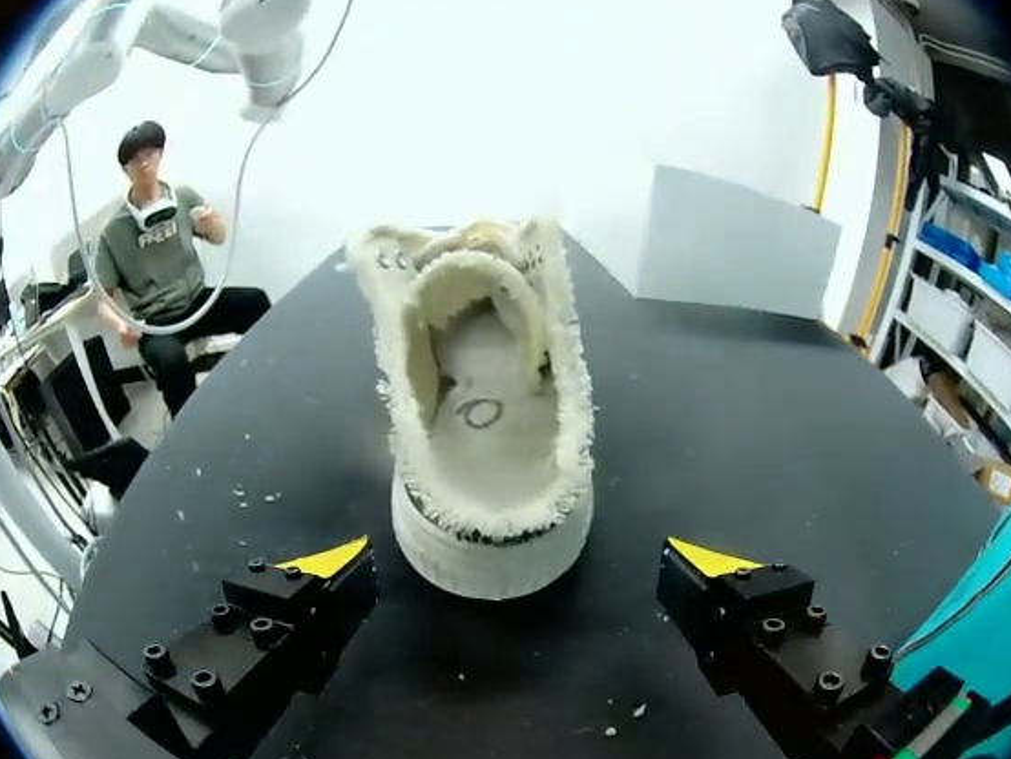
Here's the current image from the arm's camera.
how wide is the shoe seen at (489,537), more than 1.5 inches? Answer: Yep.
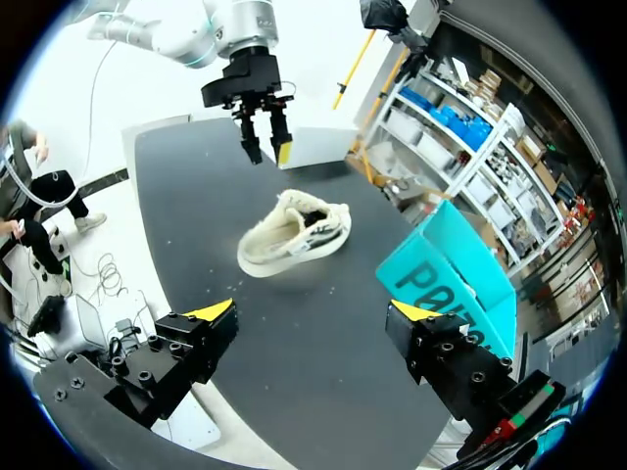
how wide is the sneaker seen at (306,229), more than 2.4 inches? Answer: Yep.
